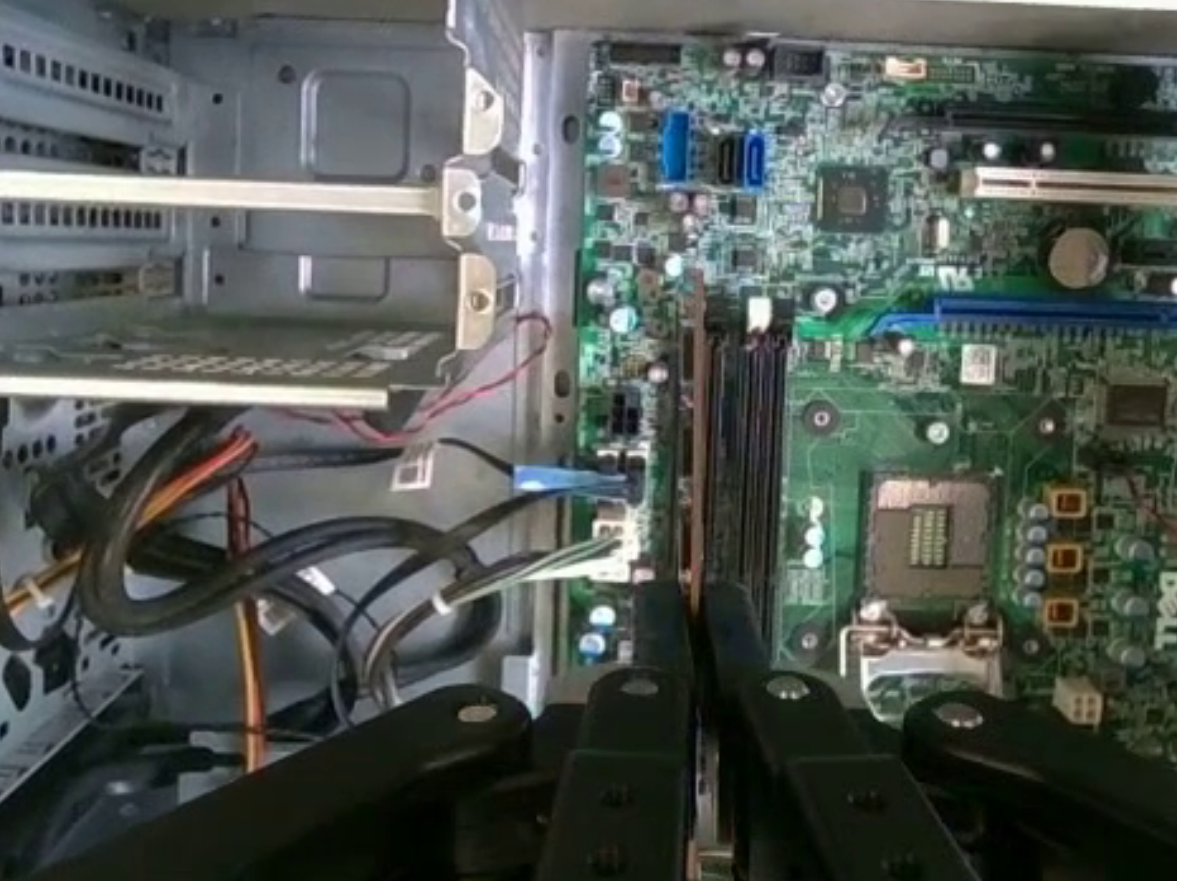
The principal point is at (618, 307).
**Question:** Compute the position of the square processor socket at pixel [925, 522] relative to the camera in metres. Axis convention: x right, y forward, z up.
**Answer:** (0.101, 0.330, -0.071)

